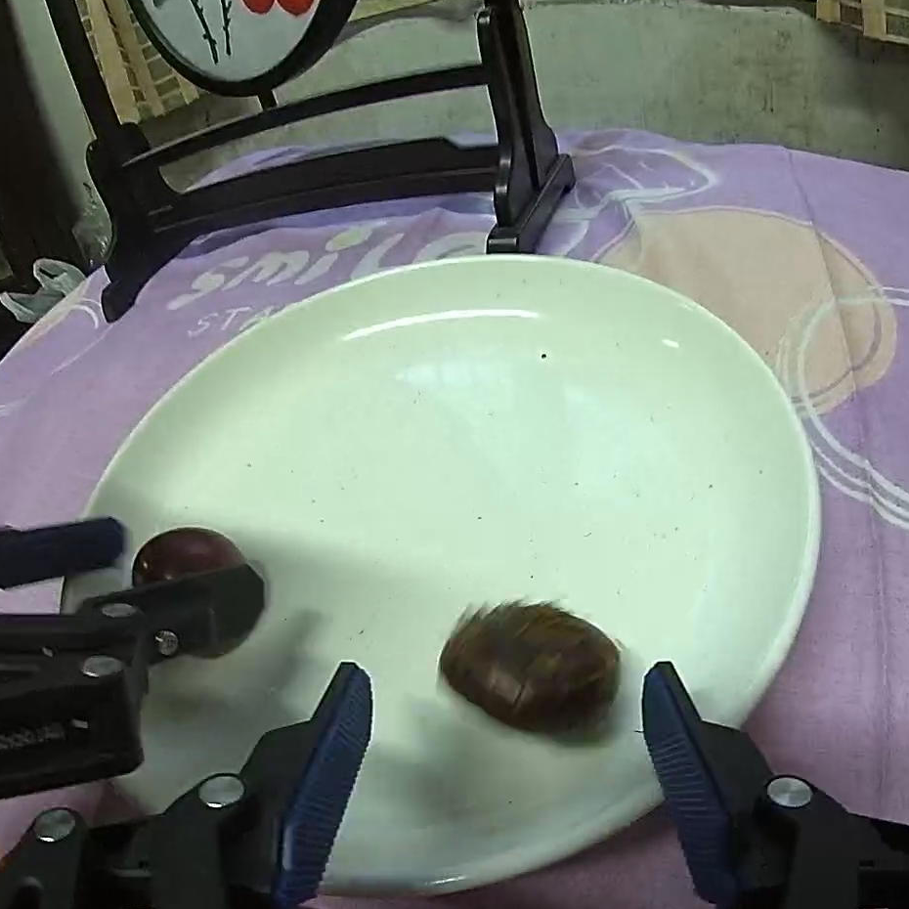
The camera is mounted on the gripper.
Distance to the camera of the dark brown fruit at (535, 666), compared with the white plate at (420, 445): closer.
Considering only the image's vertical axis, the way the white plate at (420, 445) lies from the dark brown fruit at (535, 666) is up.
